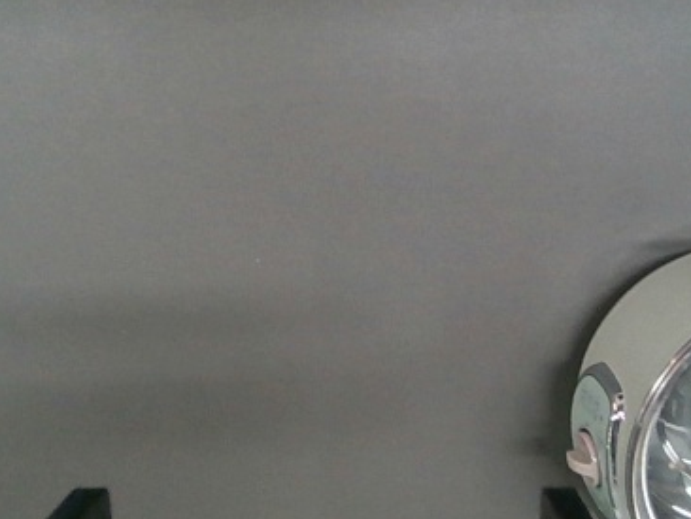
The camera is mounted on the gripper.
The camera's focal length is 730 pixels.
How far are the surface at (x=238, y=353) and the surface at (x=471, y=25) from each other? A rough figure will do.
Best guess: 12 inches.
Give me the range from the camera to the surface at (x=608, y=472). A rough figure will do.
It's 19 inches away.
Work out how far the surface at (x=238, y=353) is from the camera's viewpoint. A rough figure will do.
I'd say 23 inches.
How far back from the lens is the surface at (x=427, y=467)? A rough figure will do.
It's about 24 inches away.
From the surface at (x=427, y=467), how far is the surface at (x=608, y=472)? A rough figure will do.
Roughly 6 inches.
What depth would a depth sensor at the camera report for the surface at (x=471, y=25)? A rough figure will do.
It's about 21 inches away.
need distance the surface at (x=2, y=112) to the surface at (x=401, y=70)
A rough figure will do.
I'd say 12 inches.
